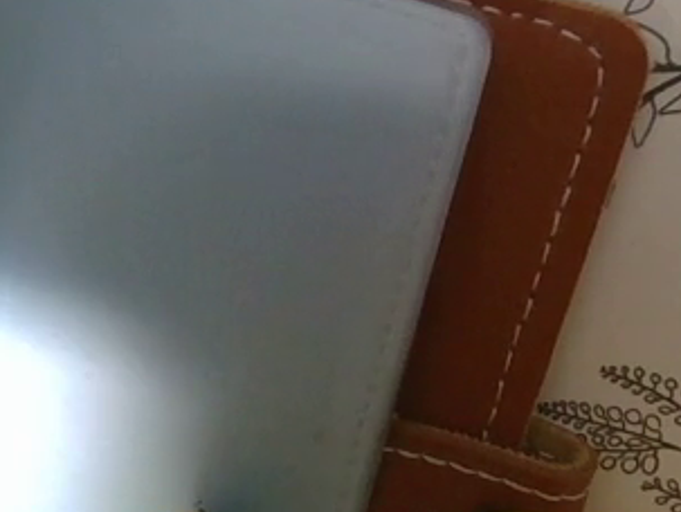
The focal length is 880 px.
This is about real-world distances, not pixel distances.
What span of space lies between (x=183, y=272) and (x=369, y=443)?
0.025 meters

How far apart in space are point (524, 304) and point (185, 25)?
1.62 inches

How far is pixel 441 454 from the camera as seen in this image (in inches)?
3.52

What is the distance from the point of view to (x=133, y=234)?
0.085 meters

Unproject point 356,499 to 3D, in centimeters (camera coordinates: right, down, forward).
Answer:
(0.2, 2.4, 9.0)

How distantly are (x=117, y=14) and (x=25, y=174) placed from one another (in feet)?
0.061

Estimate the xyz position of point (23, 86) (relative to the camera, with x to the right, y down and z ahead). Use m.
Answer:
(-0.030, -0.016, 0.083)

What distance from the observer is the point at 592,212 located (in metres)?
0.082

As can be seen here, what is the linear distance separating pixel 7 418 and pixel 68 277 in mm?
19

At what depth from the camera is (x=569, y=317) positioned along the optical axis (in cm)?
8.8

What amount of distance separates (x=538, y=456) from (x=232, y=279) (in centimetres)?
3.6

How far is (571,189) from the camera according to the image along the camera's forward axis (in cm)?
8.1

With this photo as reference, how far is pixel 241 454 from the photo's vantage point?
0.090m

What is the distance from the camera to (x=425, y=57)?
7.4 cm

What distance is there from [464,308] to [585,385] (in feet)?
0.051

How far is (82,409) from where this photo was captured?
9.3cm

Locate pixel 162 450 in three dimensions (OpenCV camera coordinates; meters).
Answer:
(-0.018, 0.020, 0.092)

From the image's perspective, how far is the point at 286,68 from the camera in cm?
7.7
